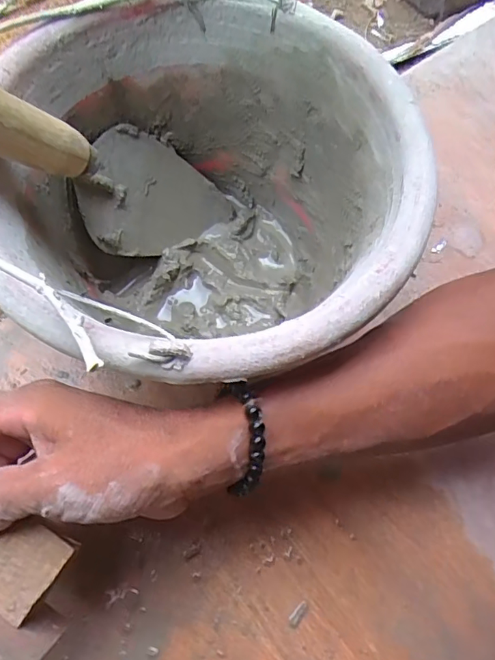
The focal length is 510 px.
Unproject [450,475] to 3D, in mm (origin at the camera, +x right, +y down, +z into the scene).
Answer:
(145, 104, 369)

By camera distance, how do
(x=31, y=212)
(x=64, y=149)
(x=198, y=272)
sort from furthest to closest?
(x=198, y=272), (x=31, y=212), (x=64, y=149)

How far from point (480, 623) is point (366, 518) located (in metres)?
0.09

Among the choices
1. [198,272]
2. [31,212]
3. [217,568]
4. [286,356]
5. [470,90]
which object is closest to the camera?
[286,356]

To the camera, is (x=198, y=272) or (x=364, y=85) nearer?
(x=364, y=85)

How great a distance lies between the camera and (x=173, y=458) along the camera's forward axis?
0.23 m

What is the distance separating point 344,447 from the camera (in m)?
0.27

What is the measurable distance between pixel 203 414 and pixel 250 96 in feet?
0.76

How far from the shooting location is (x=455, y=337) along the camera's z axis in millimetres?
274

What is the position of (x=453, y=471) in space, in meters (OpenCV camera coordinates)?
(0.146, 0.101, 0.370)

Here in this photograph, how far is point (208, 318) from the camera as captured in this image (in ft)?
1.29

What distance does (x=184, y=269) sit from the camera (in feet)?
1.32

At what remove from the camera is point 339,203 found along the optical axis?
348mm

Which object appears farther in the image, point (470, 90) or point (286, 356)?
point (470, 90)

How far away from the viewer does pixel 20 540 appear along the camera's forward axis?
0.793ft

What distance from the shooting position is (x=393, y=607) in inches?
13.30

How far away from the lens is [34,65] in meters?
0.30

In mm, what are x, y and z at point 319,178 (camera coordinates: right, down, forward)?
(51, -107, 367)

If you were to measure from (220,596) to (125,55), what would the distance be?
35.6 cm

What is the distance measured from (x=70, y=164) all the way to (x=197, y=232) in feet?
0.44

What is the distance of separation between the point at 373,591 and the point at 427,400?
0.502 ft

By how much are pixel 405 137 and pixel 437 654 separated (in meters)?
0.32
